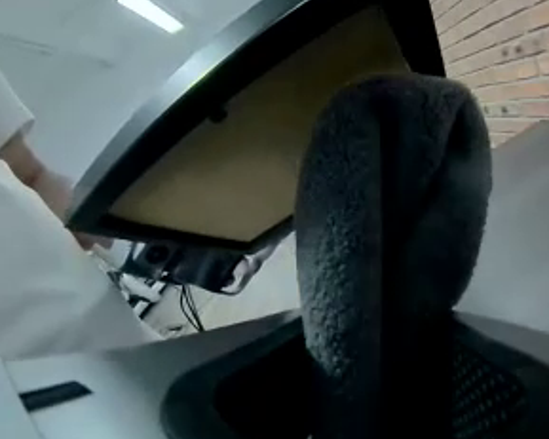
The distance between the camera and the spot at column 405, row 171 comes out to sixty-nine millimetres.
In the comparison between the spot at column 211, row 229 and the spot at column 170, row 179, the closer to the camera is the spot at column 170, row 179.
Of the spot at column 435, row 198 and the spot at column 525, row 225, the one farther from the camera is the spot at column 525, row 225.
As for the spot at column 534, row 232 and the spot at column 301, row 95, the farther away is the spot at column 534, row 232.
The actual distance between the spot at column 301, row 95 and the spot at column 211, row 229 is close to ninety-four millimetres.
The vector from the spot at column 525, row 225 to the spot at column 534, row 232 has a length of twenty-seven millimetres.
